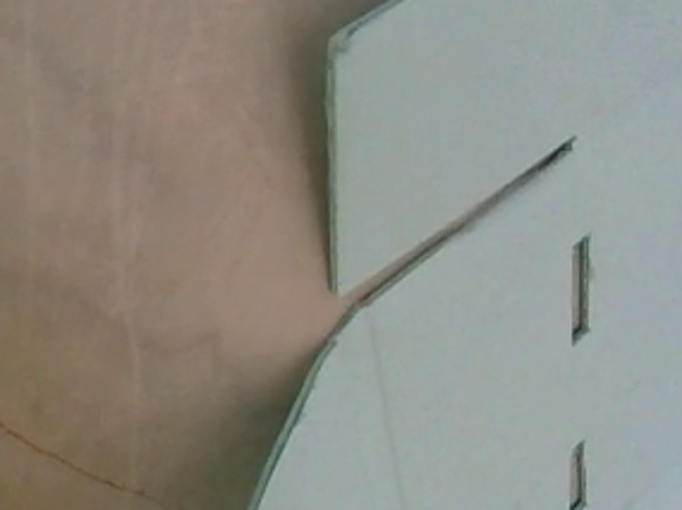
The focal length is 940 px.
The paper box located at column 620, row 137 — depth? (Unit: centimetres) Tell me briefly. It's roughly 14.0 centimetres from the lens.
So how far away from us is point column 348, row 231 in this picture? (Unit: centimetres) Tell me briefly. Point column 348, row 231 sits about 10.4 centimetres away.
Camera-to-point column 544, row 197 range? (Unit: centimetres) Tell me briefly. About 13.2 centimetres.
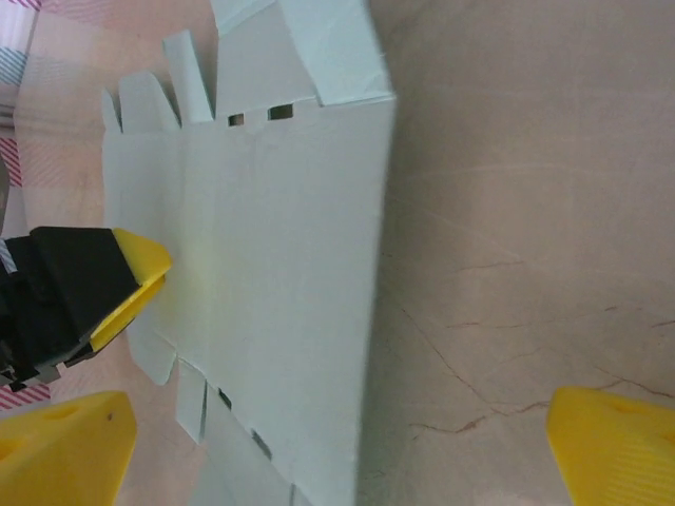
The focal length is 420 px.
The sheet located at column 274, row 264 — depth? (Unit: centimetres) Tell me briefly. It's roughly 17.8 centimetres from the lens.
So how far away from us is point column 145, row 157 in this picture? (Unit: centimetres) Tell me briefly. Point column 145, row 157 sits about 28.7 centimetres away.
Camera-to-point column 319, row 200 range? (Unit: centimetres) Tell me briefly. About 15.2 centimetres.
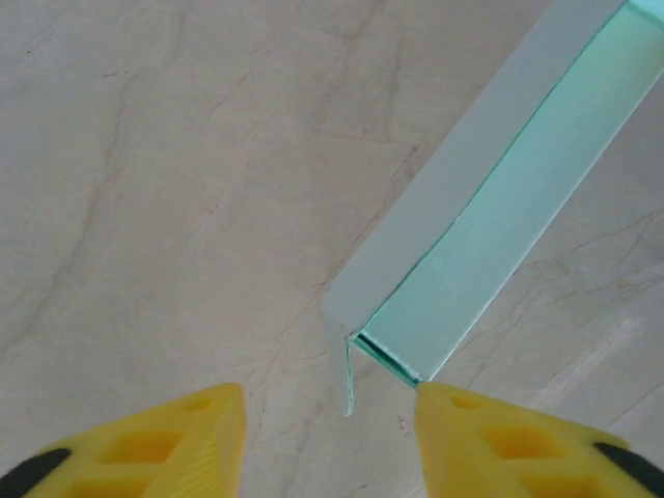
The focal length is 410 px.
Point column 555, row 286 — depth? (Unit: centimetres) Tell me briefly. It's roughly 22.7 centimetres from the lens.
So how far away from us is point column 283, row 440 in this picture? (Unit: centimetres) Tell me briefly. Point column 283, row 440 sits about 23.1 centimetres away.
Camera-to-point column 175, row 384 range? (Unit: centimetres) Tell me briefly. About 23.9 centimetres.
